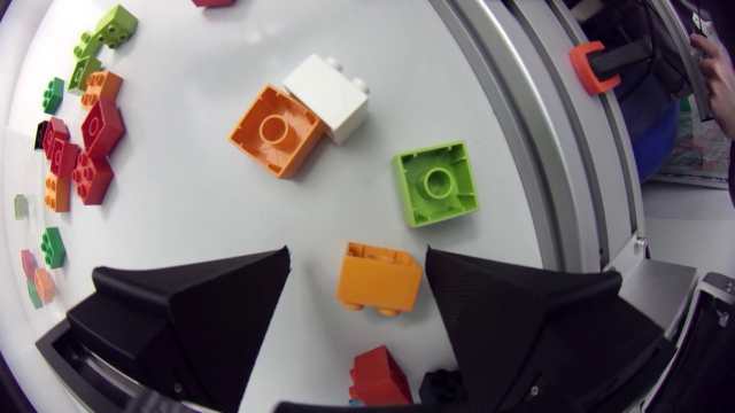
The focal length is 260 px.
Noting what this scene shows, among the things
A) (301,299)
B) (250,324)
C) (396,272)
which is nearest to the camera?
(250,324)

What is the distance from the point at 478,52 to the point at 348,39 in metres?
0.073

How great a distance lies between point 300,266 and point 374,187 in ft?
0.181

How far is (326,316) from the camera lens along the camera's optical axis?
12.6 centimetres

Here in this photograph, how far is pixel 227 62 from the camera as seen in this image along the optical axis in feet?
0.425

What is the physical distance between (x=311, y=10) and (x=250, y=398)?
0.257 meters

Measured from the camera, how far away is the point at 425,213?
119 mm

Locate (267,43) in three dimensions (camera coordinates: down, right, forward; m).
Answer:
(-0.085, -0.053, 0.130)

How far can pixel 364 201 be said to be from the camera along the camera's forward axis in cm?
12.7

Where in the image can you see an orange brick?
[379, 279]

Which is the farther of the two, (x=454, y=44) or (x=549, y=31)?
(x=454, y=44)

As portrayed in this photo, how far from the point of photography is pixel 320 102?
9.8cm

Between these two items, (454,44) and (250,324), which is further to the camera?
(454,44)

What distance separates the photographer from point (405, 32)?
131 mm

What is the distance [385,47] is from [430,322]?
0.155m

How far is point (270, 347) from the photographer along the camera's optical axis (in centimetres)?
12.5

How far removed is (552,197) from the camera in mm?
102

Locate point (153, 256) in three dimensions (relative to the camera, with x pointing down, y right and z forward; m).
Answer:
(0.045, -0.131, 0.126)
